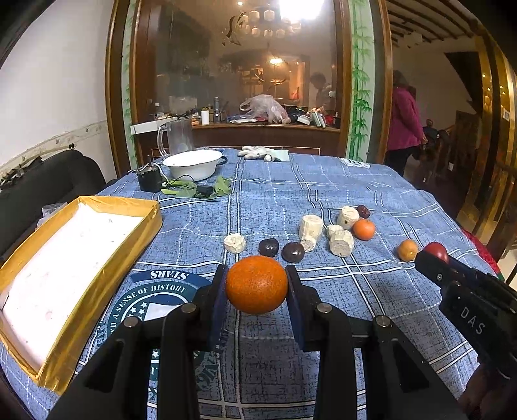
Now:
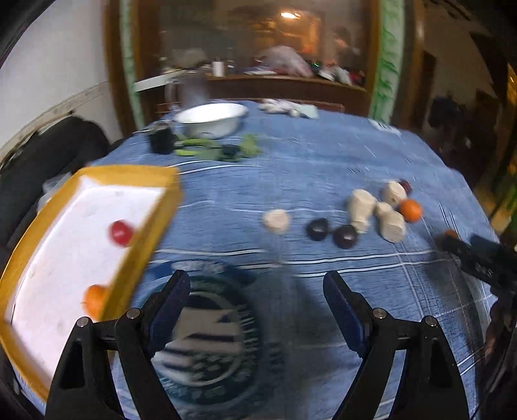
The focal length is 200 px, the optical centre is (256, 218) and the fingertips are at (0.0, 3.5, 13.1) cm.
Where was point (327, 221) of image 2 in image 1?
[278, 241]
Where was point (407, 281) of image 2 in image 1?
[356, 287]
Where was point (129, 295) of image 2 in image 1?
[111, 292]
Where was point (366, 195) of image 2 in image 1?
[315, 218]
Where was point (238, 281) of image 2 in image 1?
[197, 285]
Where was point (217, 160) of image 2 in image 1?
[194, 197]
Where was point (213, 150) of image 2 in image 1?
[192, 189]
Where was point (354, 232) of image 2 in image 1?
[302, 249]
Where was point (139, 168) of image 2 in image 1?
[127, 200]
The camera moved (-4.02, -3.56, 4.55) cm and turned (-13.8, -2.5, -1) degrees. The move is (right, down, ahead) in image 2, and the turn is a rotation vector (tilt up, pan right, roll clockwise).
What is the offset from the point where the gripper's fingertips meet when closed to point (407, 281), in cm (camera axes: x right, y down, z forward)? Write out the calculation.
Same point in image 1: (356, 287)
Lens distortion: too large to triangulate
Depth ≈ 16.3 cm
Right of the camera ≈ 16.4 cm
Down from the camera ≈ 6.8 cm
From the fingertips = (right, down, depth) - fingertips = (16.4, 6.8, 16.3) - (0.0, 3.5, 13.1) = (16.4, 3.3, 3.2) cm
Between the fingers? no
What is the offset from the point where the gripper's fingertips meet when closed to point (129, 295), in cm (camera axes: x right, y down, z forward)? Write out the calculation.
Same point in image 1: (111, 292)
Lens distortion: large, but it has little effect on this depth
Corrected for the turn = (111, 292) rotated by (13.8, 2.5, 1) degrees = (130, 237)
Shift in y = 237 - 295 = -58 px
Pixels from centre = 237 - 218 = 19 px
Depth = (focal length × move down - pixels from centre × move ahead) / shift = (200 × (-3.56) - 19 × 4.55) / (-58) = (-712 - 86.45) / (-58) = -798.45 / (-58) = 13.8 cm
Right of the camera ≈ -11.0 cm
Down from the camera ≈ 6.7 cm
From the fingertips = (right, down, depth) - fingertips = (-11.0, 6.7, 13.8) - (0.0, 3.5, 13.1) = (-11.0, 3.2, 0.7) cm
Between the fingers? no
